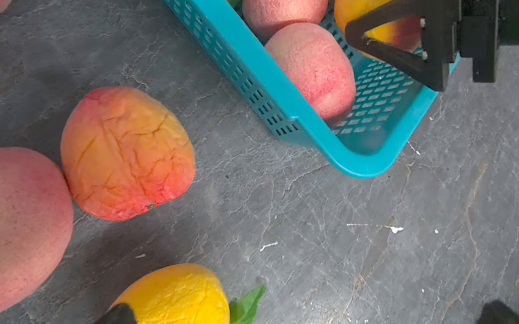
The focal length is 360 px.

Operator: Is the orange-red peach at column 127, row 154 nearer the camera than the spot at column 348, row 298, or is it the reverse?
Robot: The orange-red peach at column 127, row 154.
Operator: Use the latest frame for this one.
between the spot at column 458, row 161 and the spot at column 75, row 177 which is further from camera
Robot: The spot at column 458, row 161.
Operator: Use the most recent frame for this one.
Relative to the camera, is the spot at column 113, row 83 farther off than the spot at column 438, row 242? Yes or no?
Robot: No.
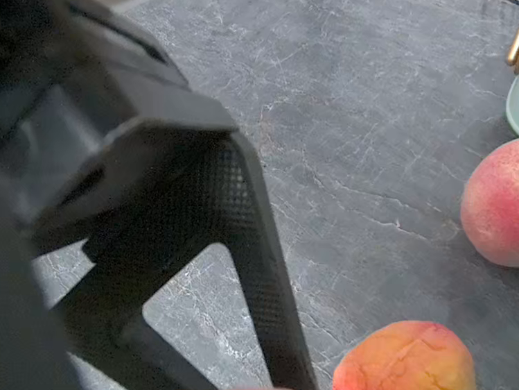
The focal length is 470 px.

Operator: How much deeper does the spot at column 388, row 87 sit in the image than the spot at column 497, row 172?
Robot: 0.16 meters.
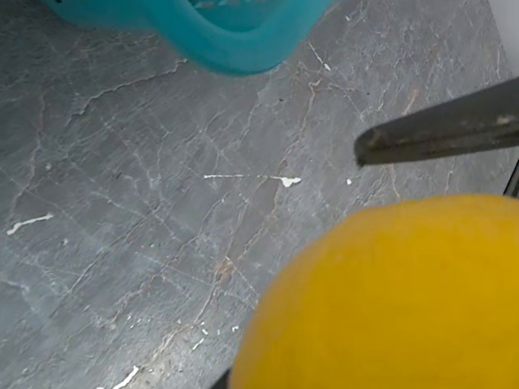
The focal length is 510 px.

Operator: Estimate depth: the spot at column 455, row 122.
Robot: 0.09 meters.
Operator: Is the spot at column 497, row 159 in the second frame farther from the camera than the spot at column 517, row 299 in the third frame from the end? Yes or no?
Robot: No.
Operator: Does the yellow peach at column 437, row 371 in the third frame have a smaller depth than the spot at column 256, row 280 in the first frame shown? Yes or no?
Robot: Yes.
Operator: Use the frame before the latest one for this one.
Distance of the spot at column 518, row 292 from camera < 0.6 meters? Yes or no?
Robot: Yes.
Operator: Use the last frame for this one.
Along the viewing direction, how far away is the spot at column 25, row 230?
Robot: 0.24 meters.
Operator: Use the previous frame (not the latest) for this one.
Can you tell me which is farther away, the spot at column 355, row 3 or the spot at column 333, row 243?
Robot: The spot at column 355, row 3.
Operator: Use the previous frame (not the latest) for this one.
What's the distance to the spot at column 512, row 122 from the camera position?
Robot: 0.37 meters.
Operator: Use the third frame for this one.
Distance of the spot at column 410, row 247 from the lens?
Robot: 0.07 meters.
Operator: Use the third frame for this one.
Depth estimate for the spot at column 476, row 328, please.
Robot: 0.06 meters.
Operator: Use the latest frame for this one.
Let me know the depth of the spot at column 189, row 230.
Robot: 0.29 meters.
